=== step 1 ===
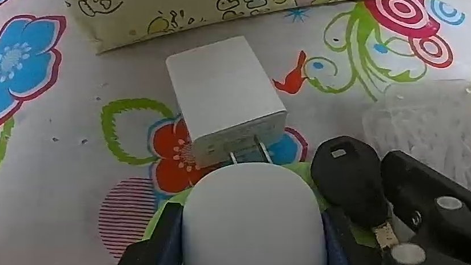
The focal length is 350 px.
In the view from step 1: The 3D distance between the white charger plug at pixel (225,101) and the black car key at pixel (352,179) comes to 6 cm.
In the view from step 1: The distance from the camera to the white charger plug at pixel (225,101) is 14 cm.
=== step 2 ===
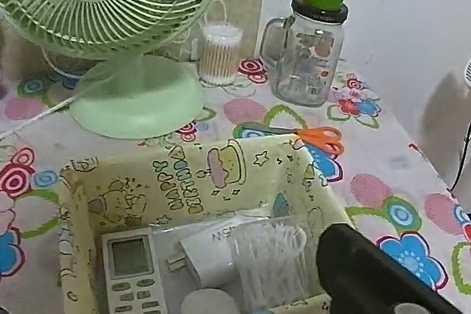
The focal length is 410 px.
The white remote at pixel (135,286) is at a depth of 31 cm.
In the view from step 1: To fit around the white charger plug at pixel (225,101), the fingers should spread 4 cm.
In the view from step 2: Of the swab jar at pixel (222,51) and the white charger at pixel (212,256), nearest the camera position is the white charger.
